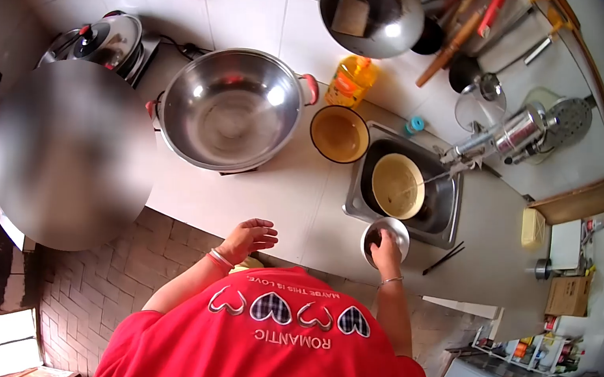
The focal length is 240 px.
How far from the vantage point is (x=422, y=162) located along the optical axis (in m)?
0.807

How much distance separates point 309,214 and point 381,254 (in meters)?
0.235

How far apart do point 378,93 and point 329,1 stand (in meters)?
0.442

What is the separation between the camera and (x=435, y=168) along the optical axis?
81.7 cm

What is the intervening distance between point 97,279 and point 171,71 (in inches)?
55.98

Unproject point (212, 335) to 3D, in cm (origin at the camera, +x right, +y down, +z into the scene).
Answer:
(-8.9, 15.1, 20.3)

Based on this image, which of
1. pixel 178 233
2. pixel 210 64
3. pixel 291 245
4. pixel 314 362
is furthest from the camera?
pixel 178 233

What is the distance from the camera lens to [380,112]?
2.670ft

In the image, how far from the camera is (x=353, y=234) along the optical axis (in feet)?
2.294

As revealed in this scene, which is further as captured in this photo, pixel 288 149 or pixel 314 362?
pixel 288 149

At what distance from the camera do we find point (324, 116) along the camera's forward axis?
0.715 m

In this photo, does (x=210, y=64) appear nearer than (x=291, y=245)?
Yes

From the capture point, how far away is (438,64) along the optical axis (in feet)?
1.440

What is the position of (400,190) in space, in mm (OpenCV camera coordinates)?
(363, 8, 842)

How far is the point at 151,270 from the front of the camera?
120.7 cm

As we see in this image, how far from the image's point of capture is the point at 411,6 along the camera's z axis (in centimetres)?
32.3

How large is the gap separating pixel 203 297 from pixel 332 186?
531mm

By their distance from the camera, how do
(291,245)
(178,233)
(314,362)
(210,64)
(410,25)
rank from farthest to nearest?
(178,233) > (291,245) > (210,64) > (410,25) > (314,362)

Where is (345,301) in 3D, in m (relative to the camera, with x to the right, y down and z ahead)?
(0.061, 0.152, 0.301)

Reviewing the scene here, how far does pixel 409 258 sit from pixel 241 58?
81.6cm

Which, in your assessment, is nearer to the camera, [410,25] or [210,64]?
[410,25]

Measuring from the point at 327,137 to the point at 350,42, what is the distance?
34.4 cm

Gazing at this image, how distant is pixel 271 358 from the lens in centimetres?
19.7
